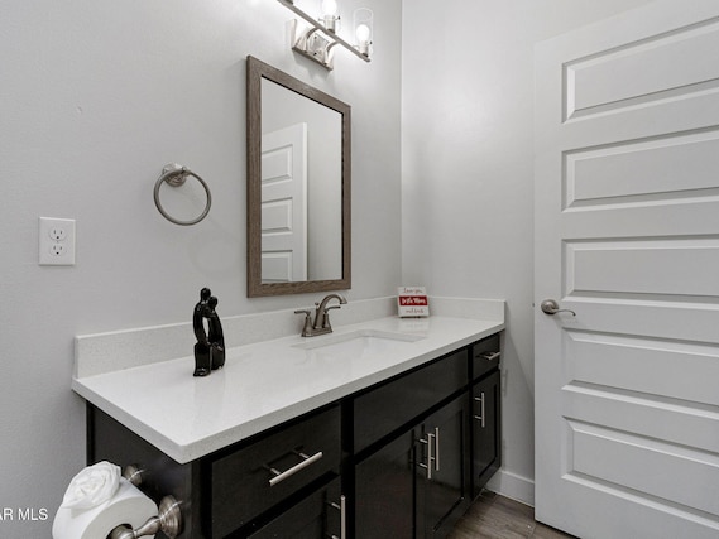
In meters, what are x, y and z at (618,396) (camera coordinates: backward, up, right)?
(-1.48, -0.50, 1.01)

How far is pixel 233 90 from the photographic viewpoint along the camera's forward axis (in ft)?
4.40

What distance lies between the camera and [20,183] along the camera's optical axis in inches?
36.1

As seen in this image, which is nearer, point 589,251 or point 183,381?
point 183,381

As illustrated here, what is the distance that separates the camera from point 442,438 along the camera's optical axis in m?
1.38

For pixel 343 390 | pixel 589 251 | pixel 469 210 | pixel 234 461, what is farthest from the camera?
pixel 469 210

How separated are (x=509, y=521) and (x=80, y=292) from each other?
6.18ft

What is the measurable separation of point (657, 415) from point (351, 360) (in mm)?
1168

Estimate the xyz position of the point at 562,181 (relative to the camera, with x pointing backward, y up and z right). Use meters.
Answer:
(-1.59, 0.37, 0.85)

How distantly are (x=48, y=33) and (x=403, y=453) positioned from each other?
58.1 inches

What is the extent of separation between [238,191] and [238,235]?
16 cm

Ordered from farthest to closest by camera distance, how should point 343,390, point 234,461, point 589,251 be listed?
point 589,251 → point 343,390 → point 234,461

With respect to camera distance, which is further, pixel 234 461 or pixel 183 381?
pixel 183 381

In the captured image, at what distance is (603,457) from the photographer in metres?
1.51

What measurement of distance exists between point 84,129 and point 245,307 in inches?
27.8

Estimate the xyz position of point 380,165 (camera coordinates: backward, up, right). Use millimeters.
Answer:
(-2096, 566, 118)

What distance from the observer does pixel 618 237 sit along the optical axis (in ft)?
4.81

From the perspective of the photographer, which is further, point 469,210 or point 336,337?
point 469,210

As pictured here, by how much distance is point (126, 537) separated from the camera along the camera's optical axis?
27.1 inches

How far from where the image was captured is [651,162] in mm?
1395

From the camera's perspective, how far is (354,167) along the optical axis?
1.92 metres

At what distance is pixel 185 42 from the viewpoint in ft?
3.97

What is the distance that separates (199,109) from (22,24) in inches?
17.2
